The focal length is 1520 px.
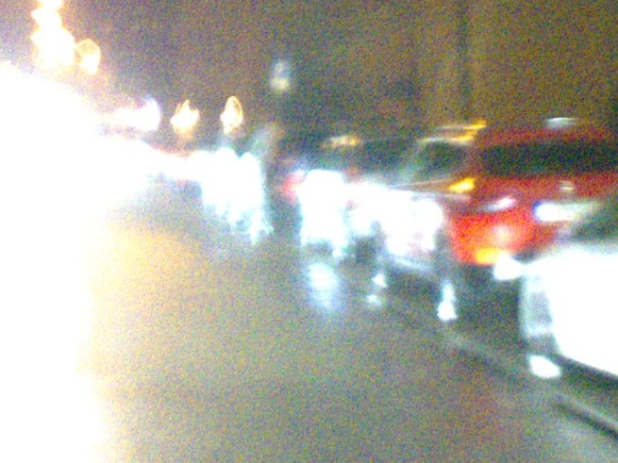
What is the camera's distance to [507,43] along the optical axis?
1681 inches

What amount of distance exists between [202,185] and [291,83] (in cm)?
344

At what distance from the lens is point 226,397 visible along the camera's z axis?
925 centimetres

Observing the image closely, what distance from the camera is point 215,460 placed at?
7.45 meters

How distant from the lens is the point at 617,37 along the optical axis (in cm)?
4300

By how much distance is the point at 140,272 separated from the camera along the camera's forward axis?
684 inches

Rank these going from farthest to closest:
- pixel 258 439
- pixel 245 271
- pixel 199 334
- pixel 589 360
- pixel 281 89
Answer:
pixel 281 89 → pixel 245 271 → pixel 199 334 → pixel 589 360 → pixel 258 439

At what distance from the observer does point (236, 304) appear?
14.0m

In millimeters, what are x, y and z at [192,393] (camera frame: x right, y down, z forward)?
(-710, 942, 9324)

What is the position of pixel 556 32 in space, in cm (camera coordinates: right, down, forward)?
(684, -528, 4285)

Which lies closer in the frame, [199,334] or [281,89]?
[199,334]

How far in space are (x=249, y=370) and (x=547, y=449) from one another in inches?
115

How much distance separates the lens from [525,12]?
42.7 meters

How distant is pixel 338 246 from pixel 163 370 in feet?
28.9

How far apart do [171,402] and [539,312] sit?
293cm

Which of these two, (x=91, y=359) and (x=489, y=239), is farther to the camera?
(x=489, y=239)

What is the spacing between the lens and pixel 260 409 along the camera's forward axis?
28.6 ft

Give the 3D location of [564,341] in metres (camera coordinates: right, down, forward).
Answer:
(1.62, 0.67, 9.94)

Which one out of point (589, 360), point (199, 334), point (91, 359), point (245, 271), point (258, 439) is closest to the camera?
point (258, 439)

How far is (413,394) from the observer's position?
945cm

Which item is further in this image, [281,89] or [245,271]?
[281,89]

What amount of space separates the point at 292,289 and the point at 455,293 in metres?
2.86

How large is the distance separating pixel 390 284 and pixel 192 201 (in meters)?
23.8
